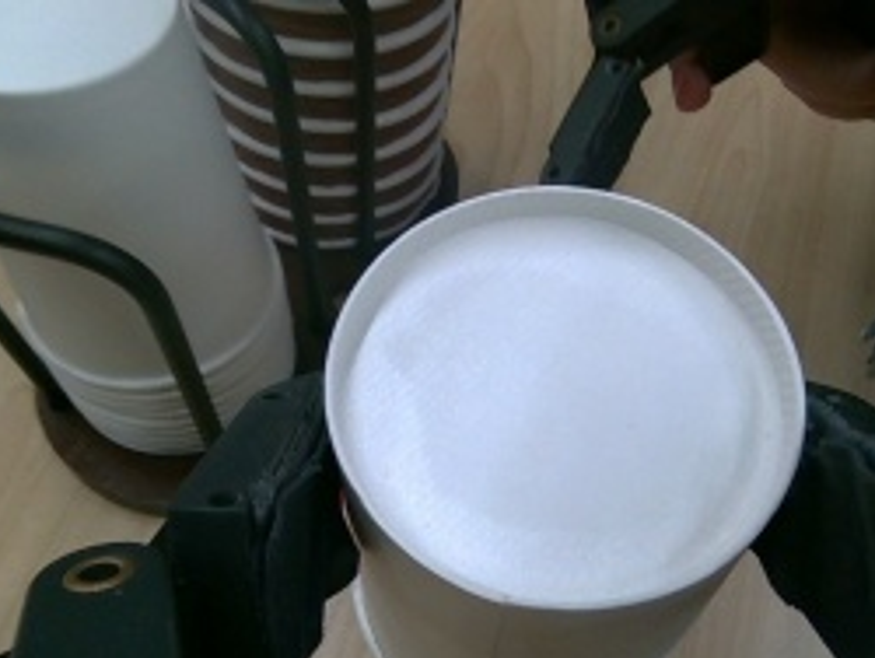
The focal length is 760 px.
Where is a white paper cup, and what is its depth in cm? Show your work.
Location: (561, 376)
Endpoints: (342, 327), (720, 579)
Size in pixels = √((720 − 342)² + (579 − 327)²) = 454 px
True size ≈ 5.0 cm
Depth = focal length × true size / size in pixels = 760 × 5.0 / 454 = 8.4 cm
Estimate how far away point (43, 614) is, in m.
0.063
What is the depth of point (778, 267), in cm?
32.8
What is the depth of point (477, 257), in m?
0.095
